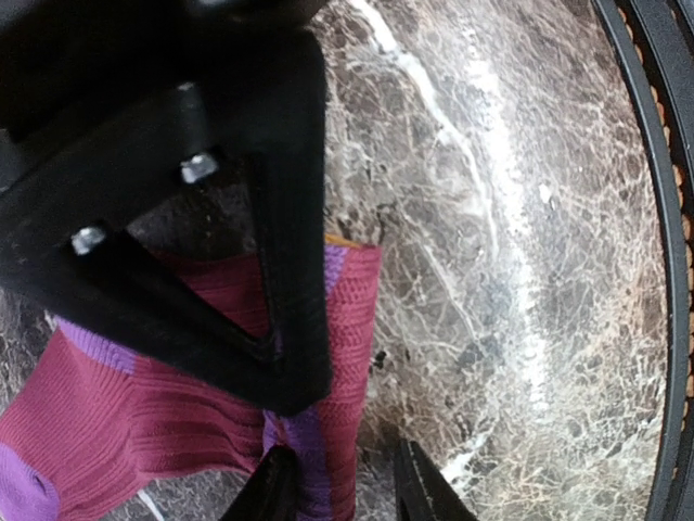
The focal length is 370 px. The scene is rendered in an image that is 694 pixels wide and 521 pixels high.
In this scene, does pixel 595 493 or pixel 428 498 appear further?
pixel 595 493

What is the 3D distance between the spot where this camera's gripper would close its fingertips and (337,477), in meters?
0.007

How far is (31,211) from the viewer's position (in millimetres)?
39

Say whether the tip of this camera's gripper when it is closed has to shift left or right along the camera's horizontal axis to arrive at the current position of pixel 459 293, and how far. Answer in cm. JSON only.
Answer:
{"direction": "right", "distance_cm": 3.1}

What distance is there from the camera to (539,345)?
9.6cm

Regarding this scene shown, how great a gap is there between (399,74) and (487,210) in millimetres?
47

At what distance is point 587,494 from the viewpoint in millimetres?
94

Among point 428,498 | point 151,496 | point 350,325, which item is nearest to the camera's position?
point 428,498

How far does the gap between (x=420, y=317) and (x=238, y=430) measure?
0.215 ft

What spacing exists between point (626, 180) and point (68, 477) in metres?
0.250

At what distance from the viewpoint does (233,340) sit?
76mm

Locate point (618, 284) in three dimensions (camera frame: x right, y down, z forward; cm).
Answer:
(8.5, 0.7, 9.1)

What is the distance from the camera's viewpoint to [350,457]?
0.095m

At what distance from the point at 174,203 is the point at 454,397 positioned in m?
0.106

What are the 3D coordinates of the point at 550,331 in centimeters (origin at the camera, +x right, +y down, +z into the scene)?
(6.2, 2.0, 9.5)

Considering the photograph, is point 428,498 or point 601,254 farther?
point 601,254

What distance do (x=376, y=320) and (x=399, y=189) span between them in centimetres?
3.7

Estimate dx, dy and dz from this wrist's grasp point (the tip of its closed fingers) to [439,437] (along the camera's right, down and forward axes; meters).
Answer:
(0.029, 0.000, 0.010)

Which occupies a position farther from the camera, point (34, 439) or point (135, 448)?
point (34, 439)

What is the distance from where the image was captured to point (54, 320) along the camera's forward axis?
0.414 feet

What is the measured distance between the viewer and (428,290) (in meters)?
0.101

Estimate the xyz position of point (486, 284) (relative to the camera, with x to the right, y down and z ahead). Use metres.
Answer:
(0.041, 0.006, 0.098)

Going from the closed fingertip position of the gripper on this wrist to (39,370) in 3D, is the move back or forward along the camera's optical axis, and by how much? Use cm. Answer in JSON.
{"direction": "forward", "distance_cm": 3.1}

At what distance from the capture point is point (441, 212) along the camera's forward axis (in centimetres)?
9.9

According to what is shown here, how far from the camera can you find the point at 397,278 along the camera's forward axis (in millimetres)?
102

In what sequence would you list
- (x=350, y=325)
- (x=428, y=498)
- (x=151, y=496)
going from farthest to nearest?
1. (x=151, y=496)
2. (x=350, y=325)
3. (x=428, y=498)

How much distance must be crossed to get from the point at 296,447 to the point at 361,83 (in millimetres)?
104
